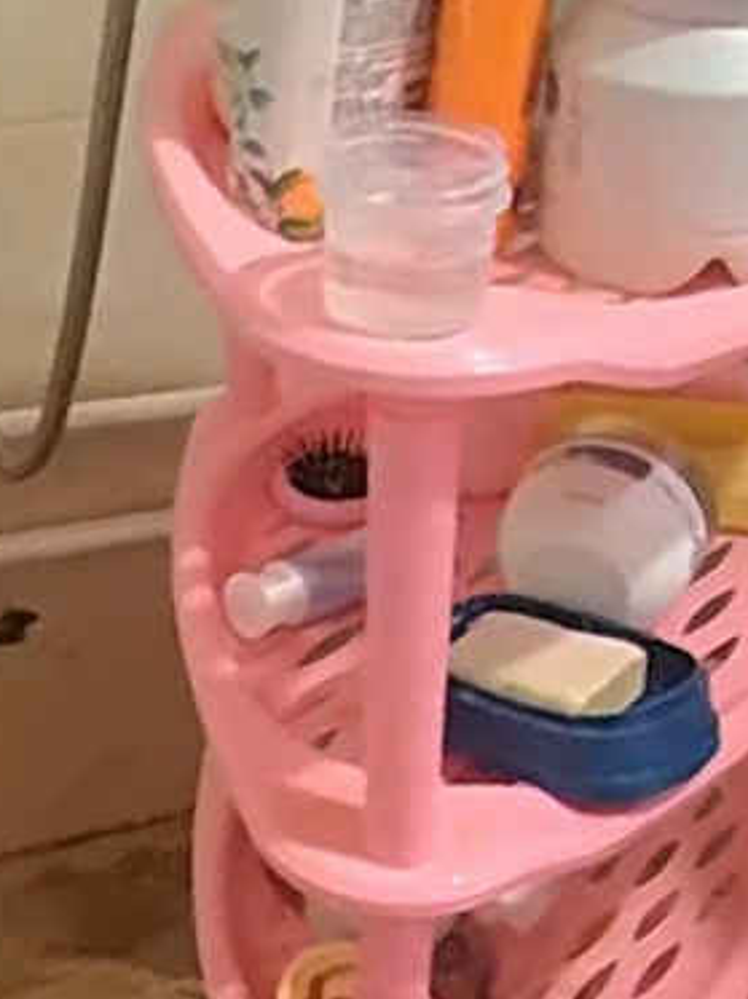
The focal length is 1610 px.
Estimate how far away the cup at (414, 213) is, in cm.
46.3
